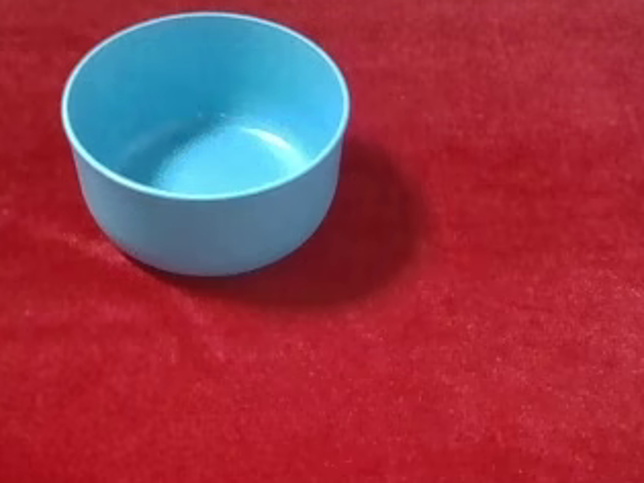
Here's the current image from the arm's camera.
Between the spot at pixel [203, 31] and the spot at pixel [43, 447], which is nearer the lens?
The spot at pixel [43, 447]
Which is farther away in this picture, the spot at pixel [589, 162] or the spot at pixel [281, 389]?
The spot at pixel [589, 162]
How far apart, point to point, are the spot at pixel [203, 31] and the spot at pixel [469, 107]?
About 5.2 inches
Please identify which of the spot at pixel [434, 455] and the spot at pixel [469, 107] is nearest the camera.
The spot at pixel [434, 455]
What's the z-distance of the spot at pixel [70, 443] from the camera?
About 17.6 inches
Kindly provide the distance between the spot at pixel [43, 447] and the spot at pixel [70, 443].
About 0.4 inches
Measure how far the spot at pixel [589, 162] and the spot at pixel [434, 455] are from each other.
About 7.0 inches
